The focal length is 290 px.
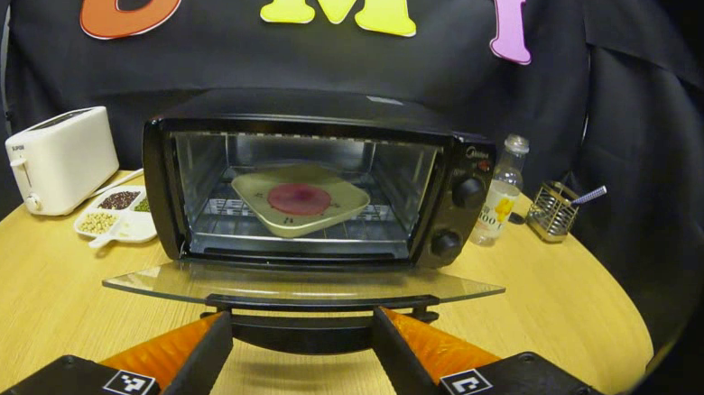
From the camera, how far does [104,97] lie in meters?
0.40

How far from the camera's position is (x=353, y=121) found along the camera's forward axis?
217 millimetres

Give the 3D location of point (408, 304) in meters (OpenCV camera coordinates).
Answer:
(0.033, 0.066, 0.148)

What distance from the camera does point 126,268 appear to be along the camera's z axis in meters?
0.25

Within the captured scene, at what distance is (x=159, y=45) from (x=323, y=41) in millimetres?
324

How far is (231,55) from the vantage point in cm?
44.2

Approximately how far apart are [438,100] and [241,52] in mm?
416

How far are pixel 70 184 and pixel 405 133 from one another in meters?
0.47

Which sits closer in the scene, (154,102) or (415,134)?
(415,134)

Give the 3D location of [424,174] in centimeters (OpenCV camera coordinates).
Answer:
(7.0, -2.4, 27.0)

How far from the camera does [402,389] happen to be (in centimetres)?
9.0

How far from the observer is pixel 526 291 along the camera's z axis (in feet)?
1.03

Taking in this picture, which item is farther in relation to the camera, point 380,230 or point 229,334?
point 380,230

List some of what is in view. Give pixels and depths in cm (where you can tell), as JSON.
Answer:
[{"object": "black electric oven", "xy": [309, 181], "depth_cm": 36.8}, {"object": "round wooden table", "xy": [28, 298]}, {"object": "small bottle", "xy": [499, 200], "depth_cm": 35.6}, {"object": "white toaster", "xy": [63, 160], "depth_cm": 26.3}, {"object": "wire holder", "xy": [551, 211]}]

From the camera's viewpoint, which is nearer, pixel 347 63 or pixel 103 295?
pixel 103 295

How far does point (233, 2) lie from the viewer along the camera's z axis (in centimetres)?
39.5

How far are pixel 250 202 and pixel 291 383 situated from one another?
0.727 feet

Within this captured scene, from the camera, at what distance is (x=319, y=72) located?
1.630 feet
